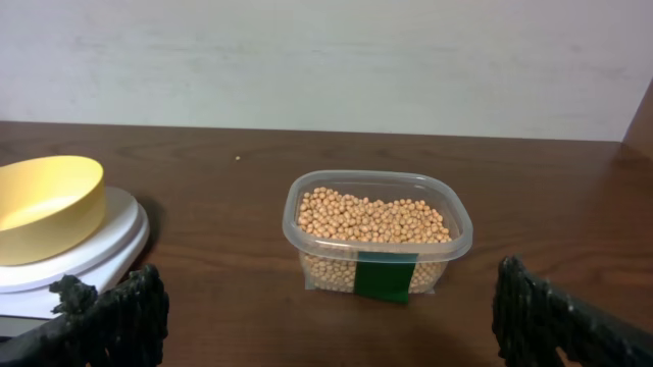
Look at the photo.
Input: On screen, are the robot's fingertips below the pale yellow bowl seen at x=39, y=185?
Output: Yes.
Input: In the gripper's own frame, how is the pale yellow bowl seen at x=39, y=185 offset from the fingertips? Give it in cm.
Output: Left: 28.0 centimeters / down: 6.5 centimeters / forward: 21.7 centimeters.
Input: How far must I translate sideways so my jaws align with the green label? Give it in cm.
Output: Right: 4.8 centimeters.
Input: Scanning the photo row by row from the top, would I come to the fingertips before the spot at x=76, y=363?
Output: Yes.
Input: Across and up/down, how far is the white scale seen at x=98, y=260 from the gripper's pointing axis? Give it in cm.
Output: Left: 19.8 centimeters / down: 11.1 centimeters.
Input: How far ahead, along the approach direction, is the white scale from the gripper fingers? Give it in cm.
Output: ~15.9 centimeters.
